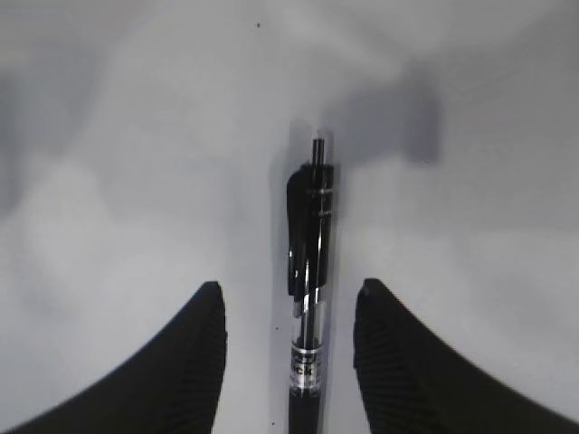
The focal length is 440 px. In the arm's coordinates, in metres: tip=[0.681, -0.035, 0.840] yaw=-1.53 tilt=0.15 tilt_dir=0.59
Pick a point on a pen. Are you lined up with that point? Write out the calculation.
Pen: pixel (310, 184)
Where the gripper would land: (292, 243)
Gap right in the image ≈ 0.006 m
Gap up in the image ≈ 0.021 m
Image right, in the arm's axes = (cos(yaw), sin(yaw)) = (cos(-1.53), sin(-1.53)) = (0.041, -0.999)
Image up, in the arm's axes = (-sin(yaw), cos(yaw)) = (0.999, 0.041)
Move = gap right × image right + gap up × image up = 0.006 × (0.041, -0.999) + 0.021 × (0.999, 0.041) = (0.021, -0.005) m
Target = tip + move = (0.681, -0.035) + (0.021, -0.005) = (0.702, -0.040) m
Length of the move = √(0.021² + (-0.005)²) = 0.022 m
Lined up (within 0.02 m)? 0.022 ≥ 0.02, so no
